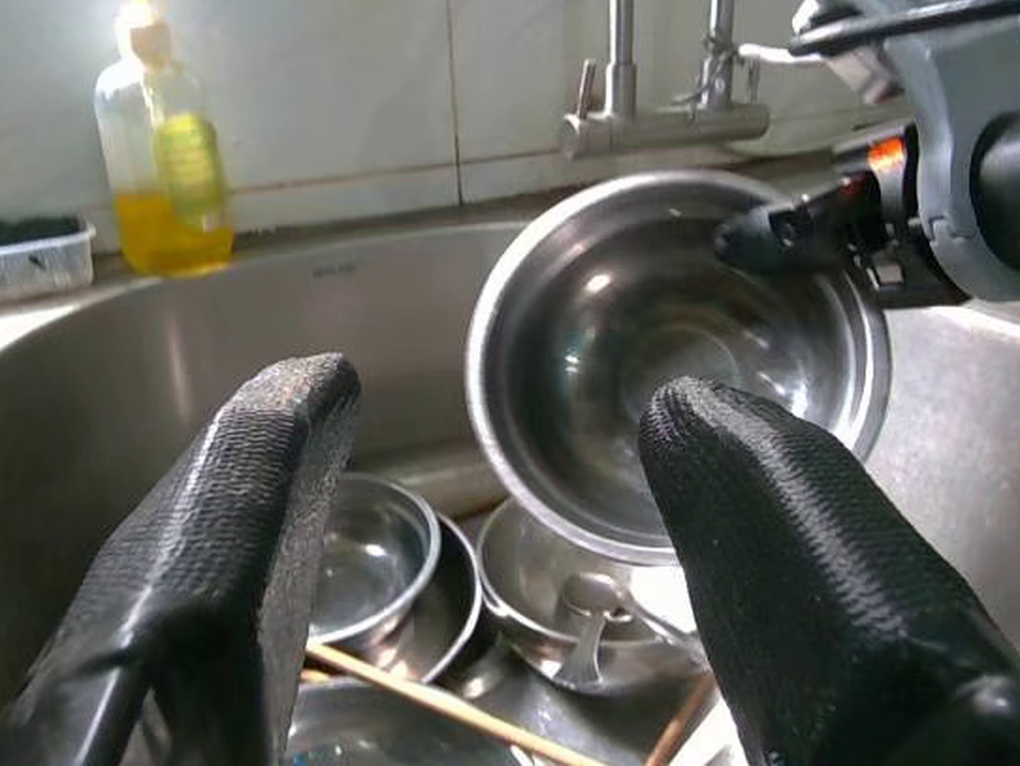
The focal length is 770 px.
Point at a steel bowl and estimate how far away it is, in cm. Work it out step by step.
Location: (608, 300)
Endpoints: (486, 454), (810, 274)
Size in pixels = √((810 − 486)² + (454 − 274)²) = 371 px
Physical size ≈ 14.8 cm
Distance = focal length × physical size / size in pixels = 770 × 14.8 / 371 = 30.7 cm
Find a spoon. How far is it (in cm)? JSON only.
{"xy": [588, 591], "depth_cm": 46.1}
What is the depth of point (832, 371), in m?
0.30
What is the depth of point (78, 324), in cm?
44.0
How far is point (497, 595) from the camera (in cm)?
41.8
